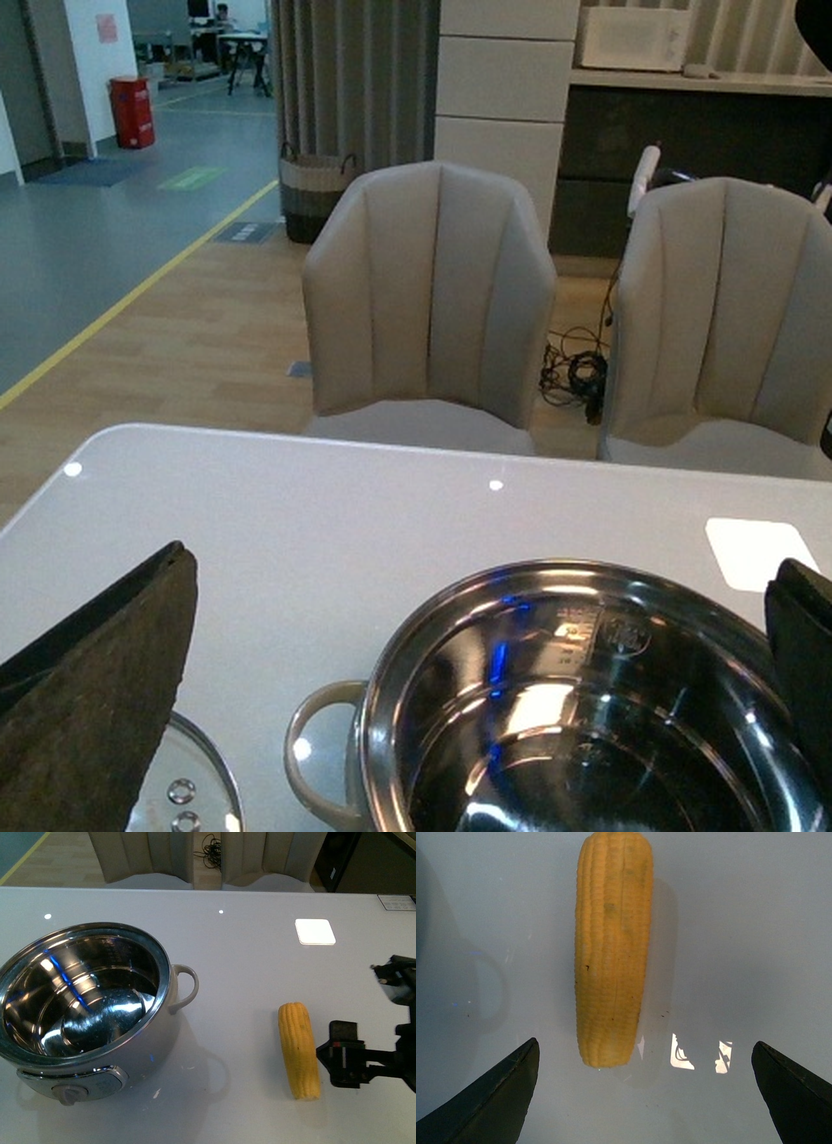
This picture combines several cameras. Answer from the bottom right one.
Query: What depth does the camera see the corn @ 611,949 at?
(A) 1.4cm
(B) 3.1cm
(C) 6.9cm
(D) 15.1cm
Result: D
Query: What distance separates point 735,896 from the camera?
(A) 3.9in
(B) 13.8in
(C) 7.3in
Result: C
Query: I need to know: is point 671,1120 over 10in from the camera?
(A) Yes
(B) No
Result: B
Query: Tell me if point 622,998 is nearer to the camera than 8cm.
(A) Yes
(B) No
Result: B
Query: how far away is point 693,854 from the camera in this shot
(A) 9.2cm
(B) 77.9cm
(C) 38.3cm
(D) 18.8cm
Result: D
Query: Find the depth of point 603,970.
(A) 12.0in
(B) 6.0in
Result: B
